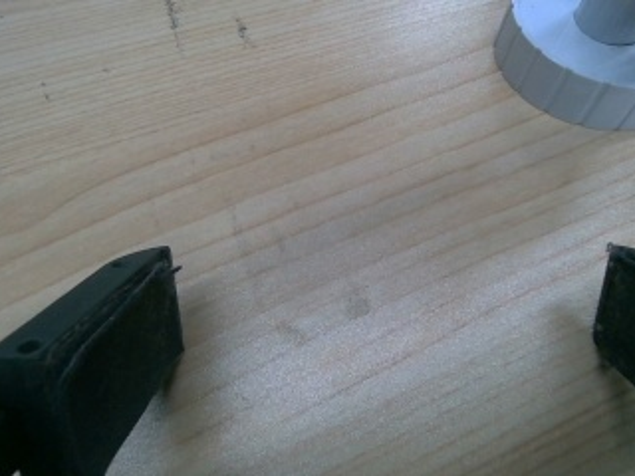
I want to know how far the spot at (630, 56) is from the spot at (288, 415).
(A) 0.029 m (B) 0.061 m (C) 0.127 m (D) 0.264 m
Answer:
C
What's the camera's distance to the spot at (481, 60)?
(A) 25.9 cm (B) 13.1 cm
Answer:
B
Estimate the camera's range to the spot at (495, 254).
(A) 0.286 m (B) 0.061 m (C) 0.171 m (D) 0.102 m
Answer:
D
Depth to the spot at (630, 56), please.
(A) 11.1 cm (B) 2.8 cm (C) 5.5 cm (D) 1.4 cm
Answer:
A
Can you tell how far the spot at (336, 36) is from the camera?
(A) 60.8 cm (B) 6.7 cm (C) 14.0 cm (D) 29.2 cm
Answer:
C
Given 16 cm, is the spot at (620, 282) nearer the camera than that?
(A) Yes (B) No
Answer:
A
